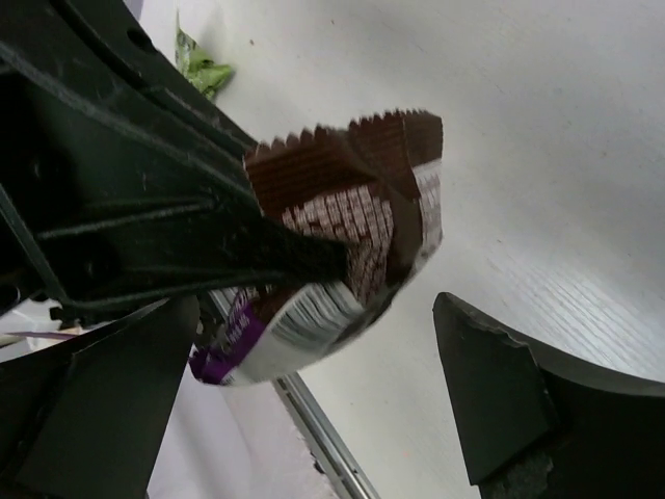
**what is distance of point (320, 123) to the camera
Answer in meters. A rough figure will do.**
Estimated at 0.33 m.

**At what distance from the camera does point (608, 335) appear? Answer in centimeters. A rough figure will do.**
Its depth is about 21 cm.

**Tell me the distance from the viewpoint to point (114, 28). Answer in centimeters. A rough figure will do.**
The camera is 11 cm from point (114, 28).

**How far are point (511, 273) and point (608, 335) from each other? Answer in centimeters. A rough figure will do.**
Somewhere around 6 cm.

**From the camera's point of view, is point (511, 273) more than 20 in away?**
Nope.

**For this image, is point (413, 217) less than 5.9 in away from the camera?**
Yep.

